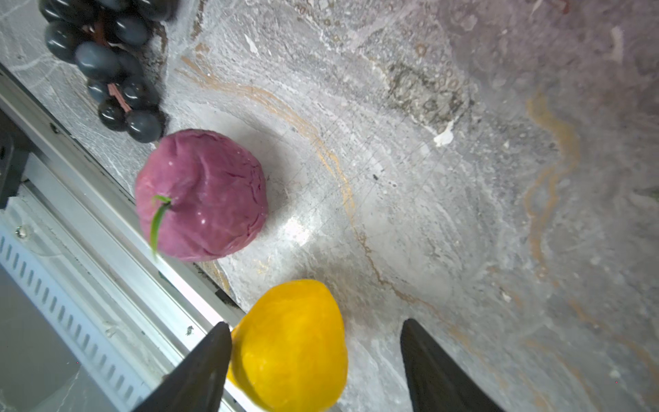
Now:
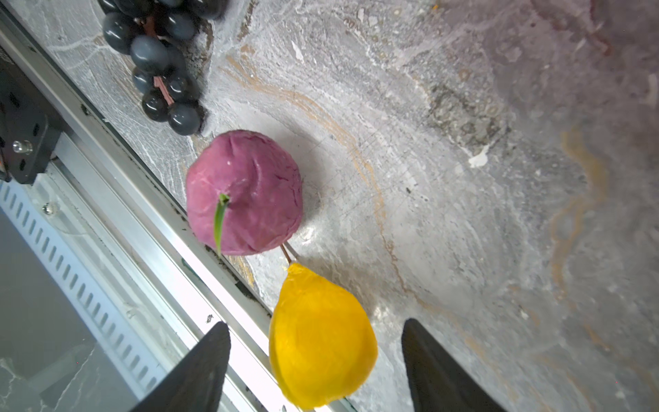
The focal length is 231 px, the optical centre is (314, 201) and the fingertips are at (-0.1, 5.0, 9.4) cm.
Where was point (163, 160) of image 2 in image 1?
[129, 171]
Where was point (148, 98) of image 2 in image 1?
[104, 108]
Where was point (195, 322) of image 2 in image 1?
[175, 335]
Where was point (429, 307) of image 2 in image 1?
[408, 298]
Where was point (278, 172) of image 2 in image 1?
[230, 169]
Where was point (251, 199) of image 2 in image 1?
[198, 200]
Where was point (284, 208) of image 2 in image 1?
[239, 207]
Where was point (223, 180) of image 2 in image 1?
[165, 182]
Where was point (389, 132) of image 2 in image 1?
[351, 118]
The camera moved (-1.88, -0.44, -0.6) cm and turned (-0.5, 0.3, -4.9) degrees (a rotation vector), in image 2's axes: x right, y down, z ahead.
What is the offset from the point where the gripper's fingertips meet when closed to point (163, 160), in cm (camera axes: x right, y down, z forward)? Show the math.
Same point in image 1: (129, 171)
Lens distortion: small
Without the rotation = (129, 171) rotated by (0.5, -0.3, 4.9) degrees = (130, 153)
Parallax in x = 130 − 163 = -33 px
Pixels from centre = 130 − 314 = -184 px
Depth = (focal length × move right − pixels from centre × move ahead) / parallax = (231 × (-1.88) − (-184) × (-0.6)) / (-33) = (-434.28 − 110.4) / (-33) = -544.68 / (-33) = 16.5 cm
Right of the camera ≈ -10.8 cm
Down from the camera ≈ -2.7 cm
From the fingertips = (right, down, depth) − fingertips = (-10.8, -2.7, 16.5) − (-0.1, 5.0, 9.4) = (-10.7, -7.7, 7.1) cm
Would closing now pinch that exact spot? no
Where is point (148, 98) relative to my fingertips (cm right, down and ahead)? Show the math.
Same point in image 1: (104, 108)
Lens distortion: small
Without the rotation = (104, 108) rotated by (0.5, -0.3, 4.9) degrees = (110, 87)
Parallax in x = 110 − 148 = -38 px
Pixels from centre = 110 − 314 = -204 px
Depth = (focal length × move right − pixels from centre × move ahead) / parallax = (231 × (-1.88) − (-204) × (-0.6)) / (-38) = (-434.28 − 122.4) / (-38) = -556.68 / (-38) = 14.6 cm
Right of the camera ≈ -10.5 cm
Down from the camera ≈ -6.1 cm
From the fingertips = (right, down, depth) − fingertips = (-10.5, -6.1, 14.6) − (-0.1, 5.0, 9.4) = (-10.4, -11.1, 5.2) cm
Would closing now pinch that exact spot? no
